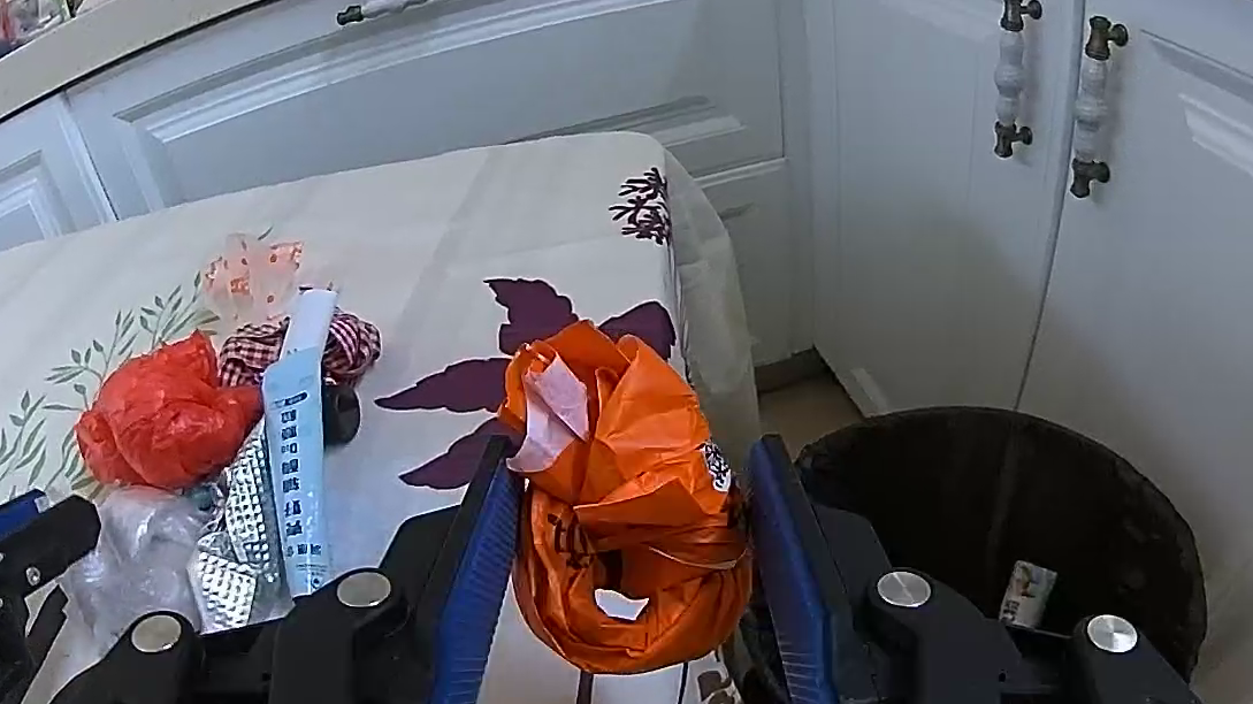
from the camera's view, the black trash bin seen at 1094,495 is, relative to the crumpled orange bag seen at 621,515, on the right.
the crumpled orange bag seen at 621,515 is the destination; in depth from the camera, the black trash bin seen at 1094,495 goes closer
